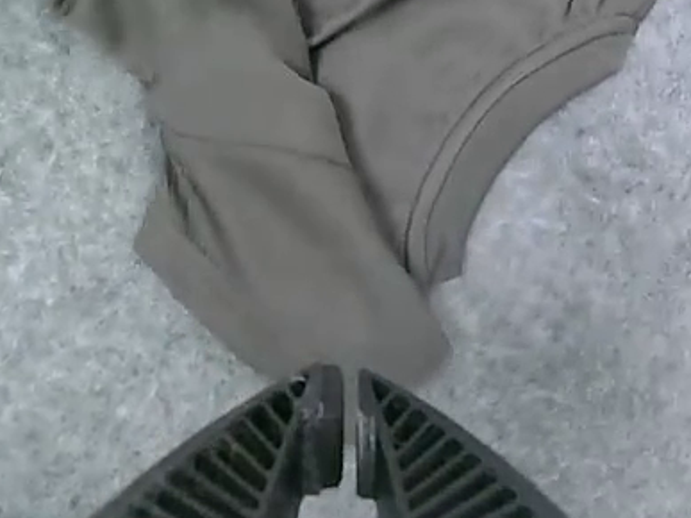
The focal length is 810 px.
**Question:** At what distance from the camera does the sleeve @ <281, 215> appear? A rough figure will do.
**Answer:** around 0.29 m

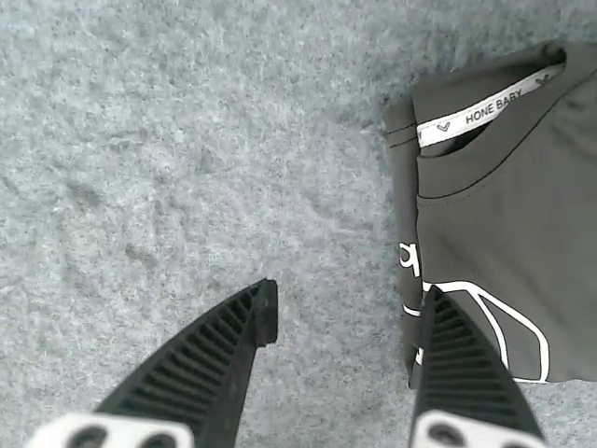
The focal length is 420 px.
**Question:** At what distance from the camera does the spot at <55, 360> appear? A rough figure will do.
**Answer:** around 0.25 m

